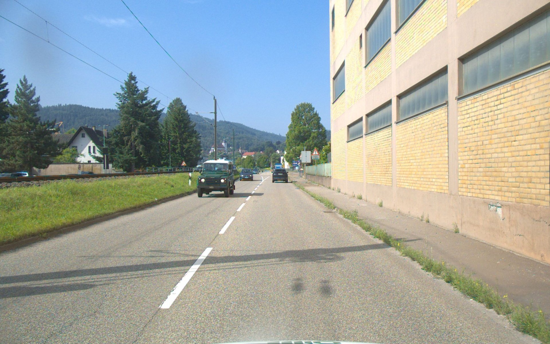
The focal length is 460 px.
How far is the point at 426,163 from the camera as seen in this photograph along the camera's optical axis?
41.8 feet

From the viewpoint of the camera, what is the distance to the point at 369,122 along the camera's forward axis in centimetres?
2102

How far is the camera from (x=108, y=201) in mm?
15816

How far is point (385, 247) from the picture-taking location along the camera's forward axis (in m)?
9.31

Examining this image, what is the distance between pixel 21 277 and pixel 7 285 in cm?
48

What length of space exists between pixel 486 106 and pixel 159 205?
45.3 feet

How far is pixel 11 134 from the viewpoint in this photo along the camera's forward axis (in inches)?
1843

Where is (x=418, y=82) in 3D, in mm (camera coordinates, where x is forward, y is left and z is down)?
(13441, -4029, -2394)

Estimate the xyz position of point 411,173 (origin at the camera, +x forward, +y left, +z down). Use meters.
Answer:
(14.15, -4.04, 0.11)

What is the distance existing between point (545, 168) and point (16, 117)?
52.3 metres

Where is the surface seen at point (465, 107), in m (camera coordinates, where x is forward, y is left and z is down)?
(10.14, -4.08, -1.30)

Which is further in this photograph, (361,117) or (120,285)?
(361,117)

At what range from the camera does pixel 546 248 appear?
7179 millimetres

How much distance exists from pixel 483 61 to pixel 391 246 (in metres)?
4.11

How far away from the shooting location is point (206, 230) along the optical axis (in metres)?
11.6

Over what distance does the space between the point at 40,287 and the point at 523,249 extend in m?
7.46

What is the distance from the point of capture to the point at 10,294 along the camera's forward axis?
567 centimetres

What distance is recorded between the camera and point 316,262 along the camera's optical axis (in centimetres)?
774

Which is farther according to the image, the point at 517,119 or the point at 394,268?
the point at 517,119

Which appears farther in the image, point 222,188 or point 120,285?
point 222,188

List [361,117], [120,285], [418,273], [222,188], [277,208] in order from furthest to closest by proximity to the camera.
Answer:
[222,188] > [361,117] > [277,208] > [418,273] > [120,285]

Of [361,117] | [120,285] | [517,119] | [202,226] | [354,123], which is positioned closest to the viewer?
[120,285]

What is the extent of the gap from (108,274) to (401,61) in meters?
11.7
